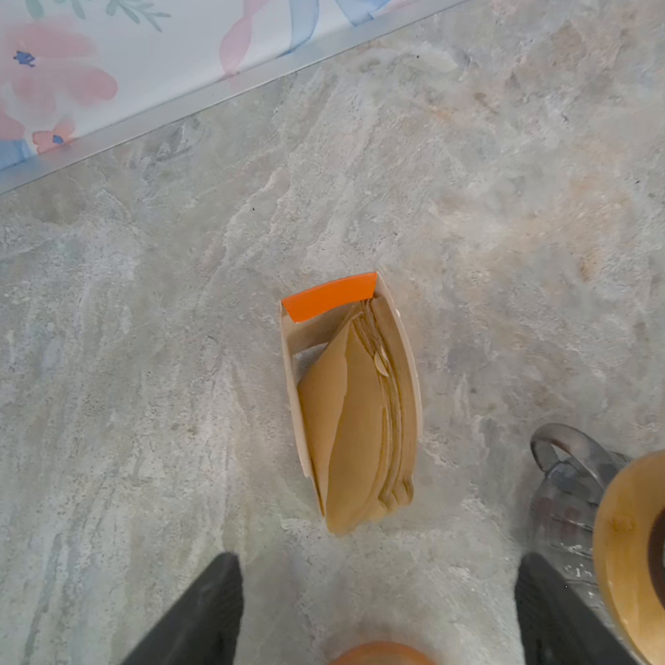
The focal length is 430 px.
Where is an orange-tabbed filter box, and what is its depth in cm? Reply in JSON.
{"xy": [331, 297], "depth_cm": 22.9}
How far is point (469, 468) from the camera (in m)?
0.312
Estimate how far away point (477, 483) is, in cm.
31.0
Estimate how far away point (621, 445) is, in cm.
32.1
